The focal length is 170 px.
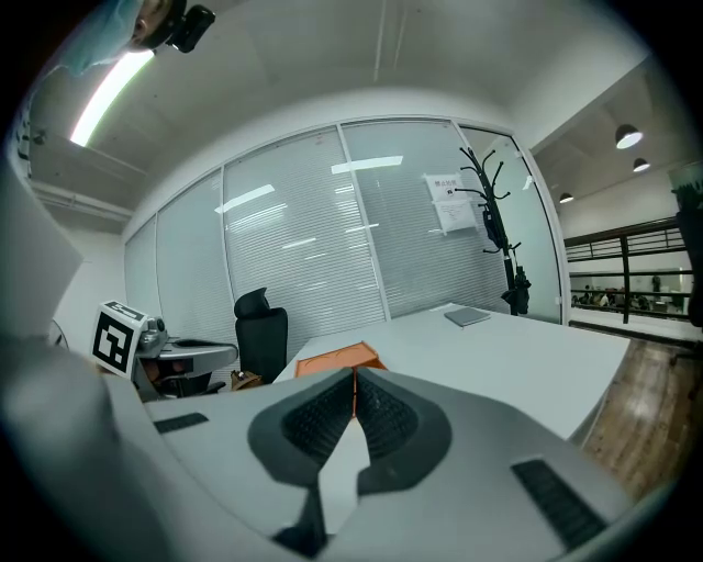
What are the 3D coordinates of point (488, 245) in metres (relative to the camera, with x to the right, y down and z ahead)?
(1.078, -0.299, 1.098)

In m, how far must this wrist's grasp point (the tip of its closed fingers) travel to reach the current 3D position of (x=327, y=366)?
0.422

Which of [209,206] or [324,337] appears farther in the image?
[209,206]

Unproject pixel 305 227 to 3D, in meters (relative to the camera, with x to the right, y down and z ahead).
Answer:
(-0.335, -0.389, 1.118)

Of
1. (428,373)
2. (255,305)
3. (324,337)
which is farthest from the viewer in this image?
(324,337)

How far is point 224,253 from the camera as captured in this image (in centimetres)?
111.2

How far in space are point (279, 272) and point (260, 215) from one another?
0.482m

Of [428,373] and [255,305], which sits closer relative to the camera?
[428,373]

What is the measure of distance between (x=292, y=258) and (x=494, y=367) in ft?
3.882

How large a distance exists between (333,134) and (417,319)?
1600 millimetres

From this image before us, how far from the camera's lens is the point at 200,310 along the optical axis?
1121 millimetres

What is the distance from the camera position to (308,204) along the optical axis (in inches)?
44.14

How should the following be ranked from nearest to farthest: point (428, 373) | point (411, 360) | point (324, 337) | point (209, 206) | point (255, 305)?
point (428, 373)
point (411, 360)
point (255, 305)
point (324, 337)
point (209, 206)

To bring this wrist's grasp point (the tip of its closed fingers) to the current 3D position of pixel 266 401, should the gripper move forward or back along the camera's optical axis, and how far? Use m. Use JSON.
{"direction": "back", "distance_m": 0.046}

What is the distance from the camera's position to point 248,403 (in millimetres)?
57

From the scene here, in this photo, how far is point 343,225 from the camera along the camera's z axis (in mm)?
1114

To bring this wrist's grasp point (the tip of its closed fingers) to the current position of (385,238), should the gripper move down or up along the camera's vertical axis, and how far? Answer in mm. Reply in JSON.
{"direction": "up", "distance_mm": 356}

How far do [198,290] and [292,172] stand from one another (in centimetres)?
127.0

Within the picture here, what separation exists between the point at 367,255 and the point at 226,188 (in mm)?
1378

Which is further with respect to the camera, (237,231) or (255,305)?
(237,231)

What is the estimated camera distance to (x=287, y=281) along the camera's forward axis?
111.4 cm

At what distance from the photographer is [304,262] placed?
3.655 feet

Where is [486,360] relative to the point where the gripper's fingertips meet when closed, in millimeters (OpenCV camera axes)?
(374, 163, 256)

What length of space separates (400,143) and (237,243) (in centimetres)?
155.4

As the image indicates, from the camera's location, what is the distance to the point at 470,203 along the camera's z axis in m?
1.092

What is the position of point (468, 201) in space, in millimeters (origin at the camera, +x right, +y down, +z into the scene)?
(918, -649, 1092)

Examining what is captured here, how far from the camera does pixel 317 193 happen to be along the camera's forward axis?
1.121 meters
